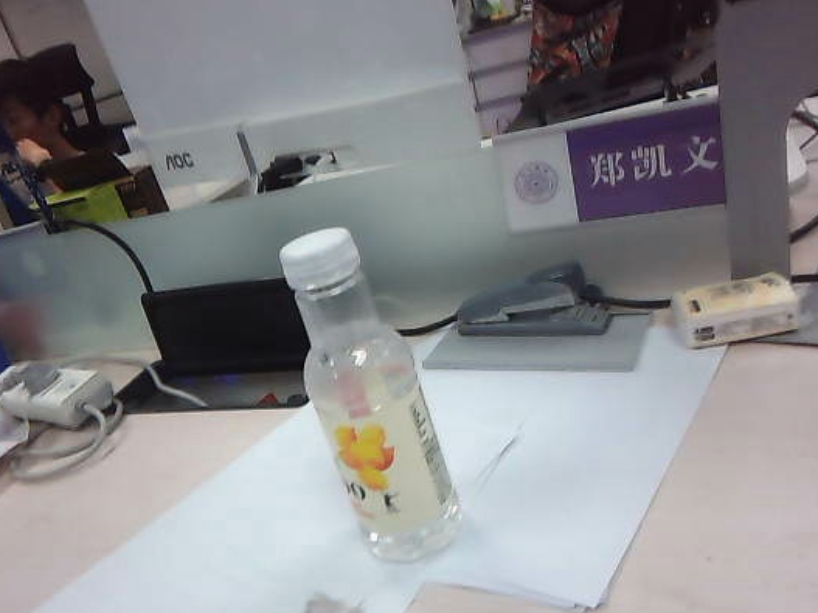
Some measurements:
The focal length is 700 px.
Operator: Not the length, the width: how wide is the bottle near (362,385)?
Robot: ~2.3 inches.
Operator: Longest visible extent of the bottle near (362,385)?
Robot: ~7.9 inches.
